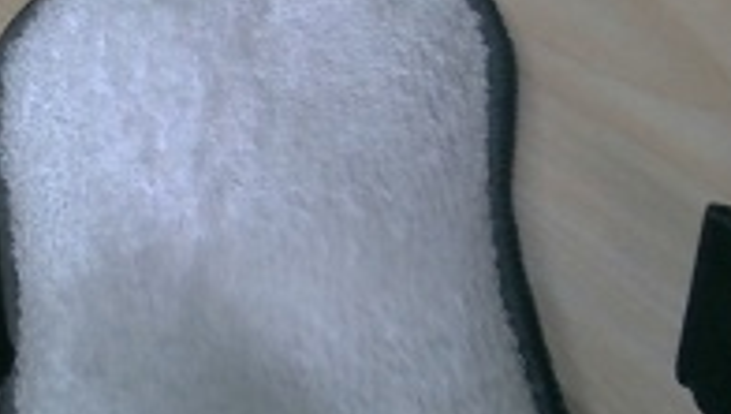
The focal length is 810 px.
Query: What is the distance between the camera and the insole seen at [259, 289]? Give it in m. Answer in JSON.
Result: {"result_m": 0.131}
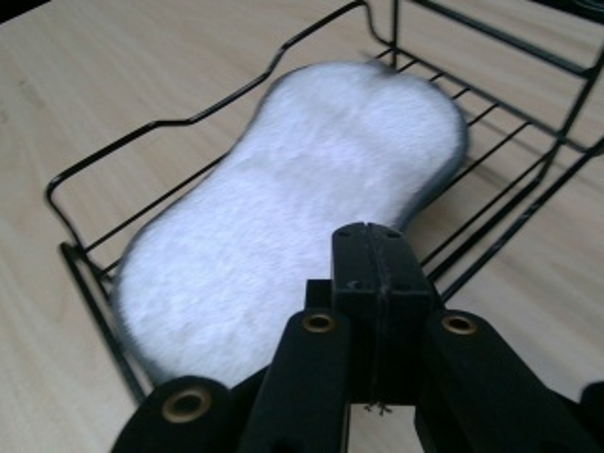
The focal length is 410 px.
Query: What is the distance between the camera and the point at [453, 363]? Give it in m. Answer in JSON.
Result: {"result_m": 0.059}
